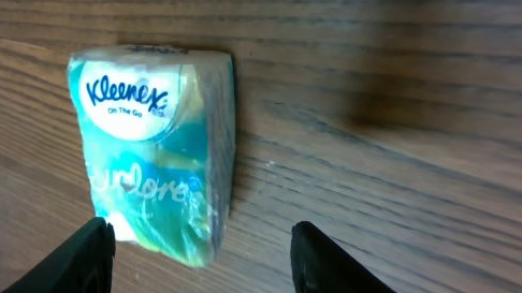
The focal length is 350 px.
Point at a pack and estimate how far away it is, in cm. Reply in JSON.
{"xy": [155, 155], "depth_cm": 11.0}
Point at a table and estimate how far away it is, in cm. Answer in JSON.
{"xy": [407, 46], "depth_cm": 9.7}
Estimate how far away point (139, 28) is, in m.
0.134
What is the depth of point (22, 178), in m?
0.206
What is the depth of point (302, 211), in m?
0.130
